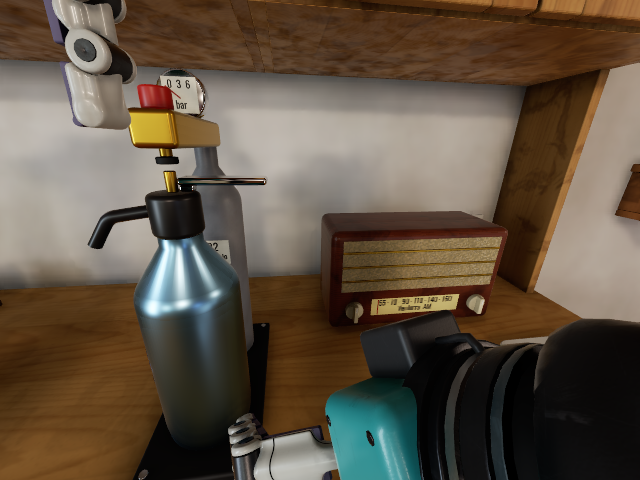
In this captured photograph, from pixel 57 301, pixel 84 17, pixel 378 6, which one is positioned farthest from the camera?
pixel 57 301

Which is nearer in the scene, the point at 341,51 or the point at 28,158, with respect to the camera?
the point at 341,51

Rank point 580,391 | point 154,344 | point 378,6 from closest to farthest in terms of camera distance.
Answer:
point 580,391
point 154,344
point 378,6

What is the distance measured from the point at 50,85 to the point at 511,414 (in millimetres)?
804

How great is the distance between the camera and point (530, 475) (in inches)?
2.19

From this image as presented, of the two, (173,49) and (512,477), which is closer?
(512,477)

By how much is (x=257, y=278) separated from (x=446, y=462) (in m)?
0.658

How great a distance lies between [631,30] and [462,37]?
20.3 centimetres

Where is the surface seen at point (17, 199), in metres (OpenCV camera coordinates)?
(-0.662, -0.089, 0.568)

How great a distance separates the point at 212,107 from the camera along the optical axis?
0.557 m

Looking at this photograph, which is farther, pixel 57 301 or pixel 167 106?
pixel 57 301

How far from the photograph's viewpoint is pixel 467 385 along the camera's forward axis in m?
0.075

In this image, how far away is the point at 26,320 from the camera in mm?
521

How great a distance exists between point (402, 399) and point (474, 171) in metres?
0.750

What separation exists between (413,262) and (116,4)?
0.469 m

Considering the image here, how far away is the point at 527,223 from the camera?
637 millimetres

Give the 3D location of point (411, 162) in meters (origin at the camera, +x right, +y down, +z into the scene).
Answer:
(0.231, -0.196, 0.655)

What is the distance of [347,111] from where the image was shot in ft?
1.951

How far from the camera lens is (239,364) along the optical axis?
0.293 metres

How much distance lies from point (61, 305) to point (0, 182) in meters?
0.290

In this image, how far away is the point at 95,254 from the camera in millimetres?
631

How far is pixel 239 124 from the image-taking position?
0.575m

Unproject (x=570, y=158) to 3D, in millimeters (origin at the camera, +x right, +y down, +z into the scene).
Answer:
(518, -168, 537)
